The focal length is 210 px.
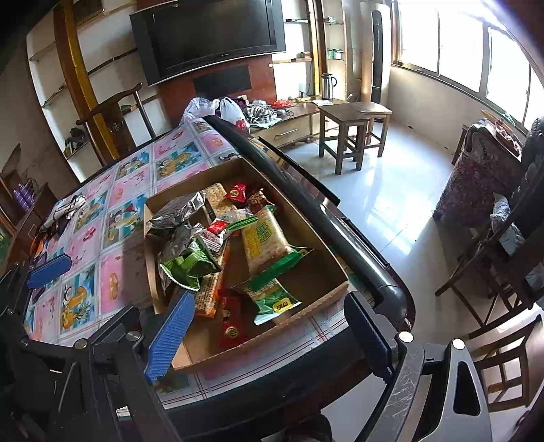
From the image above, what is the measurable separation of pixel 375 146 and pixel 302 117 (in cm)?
71.8

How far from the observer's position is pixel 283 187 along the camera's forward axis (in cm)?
35.8

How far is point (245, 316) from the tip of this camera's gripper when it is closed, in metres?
0.106

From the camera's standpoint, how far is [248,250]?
9.40 inches

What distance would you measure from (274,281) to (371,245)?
16.4cm

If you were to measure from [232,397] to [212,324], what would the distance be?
0.091 metres

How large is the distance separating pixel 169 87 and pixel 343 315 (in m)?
1.846

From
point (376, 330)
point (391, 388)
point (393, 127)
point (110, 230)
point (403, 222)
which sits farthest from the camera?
point (393, 127)

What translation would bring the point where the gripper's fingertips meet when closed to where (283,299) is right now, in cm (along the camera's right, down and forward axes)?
(1.4, 3.2, 8.4)

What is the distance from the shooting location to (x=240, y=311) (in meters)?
0.216

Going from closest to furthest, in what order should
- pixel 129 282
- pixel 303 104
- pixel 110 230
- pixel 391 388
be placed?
pixel 391 388
pixel 129 282
pixel 110 230
pixel 303 104

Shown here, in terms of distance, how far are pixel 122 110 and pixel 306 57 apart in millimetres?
1863

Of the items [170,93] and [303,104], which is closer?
[170,93]

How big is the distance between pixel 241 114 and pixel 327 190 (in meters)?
1.291

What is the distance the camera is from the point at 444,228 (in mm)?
1111

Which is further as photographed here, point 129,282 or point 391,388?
point 129,282

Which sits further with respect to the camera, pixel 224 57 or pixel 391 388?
pixel 224 57

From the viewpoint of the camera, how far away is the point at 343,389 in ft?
0.561

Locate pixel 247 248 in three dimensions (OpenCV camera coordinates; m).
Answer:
(-0.025, 0.017, 0.243)

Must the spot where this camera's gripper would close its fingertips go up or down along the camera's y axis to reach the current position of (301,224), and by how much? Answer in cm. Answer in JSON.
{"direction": "up", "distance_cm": 4.9}

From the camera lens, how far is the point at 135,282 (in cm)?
27.6

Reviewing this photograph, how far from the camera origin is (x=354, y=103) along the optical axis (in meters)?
1.464

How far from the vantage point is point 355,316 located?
0.306 feet

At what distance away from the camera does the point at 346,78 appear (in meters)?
1.885

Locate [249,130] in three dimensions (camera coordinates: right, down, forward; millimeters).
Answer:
(-146, -802, 1468)

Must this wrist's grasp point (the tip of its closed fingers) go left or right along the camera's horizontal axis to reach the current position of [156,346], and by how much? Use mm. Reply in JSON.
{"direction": "left", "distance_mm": 46}

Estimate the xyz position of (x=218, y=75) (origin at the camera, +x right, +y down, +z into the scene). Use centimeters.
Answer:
(-43.1, -135.9, 136.2)
